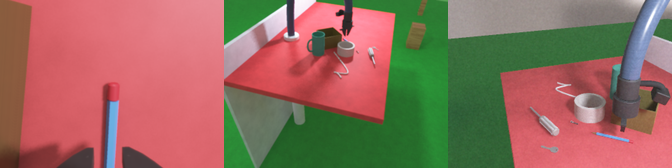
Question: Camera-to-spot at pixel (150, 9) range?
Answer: 12.7 centimeters

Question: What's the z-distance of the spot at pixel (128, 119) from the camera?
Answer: 14.5 centimeters

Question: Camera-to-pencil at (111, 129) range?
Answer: 13.9 centimeters

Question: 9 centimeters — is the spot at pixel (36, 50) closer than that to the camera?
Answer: No

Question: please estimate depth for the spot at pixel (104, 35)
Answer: 13.0 centimeters

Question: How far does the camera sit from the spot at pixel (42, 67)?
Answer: 13.4 centimeters

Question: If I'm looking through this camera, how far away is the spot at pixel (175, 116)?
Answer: 14.5 centimeters

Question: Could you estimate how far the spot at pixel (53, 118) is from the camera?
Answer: 14.3 centimeters

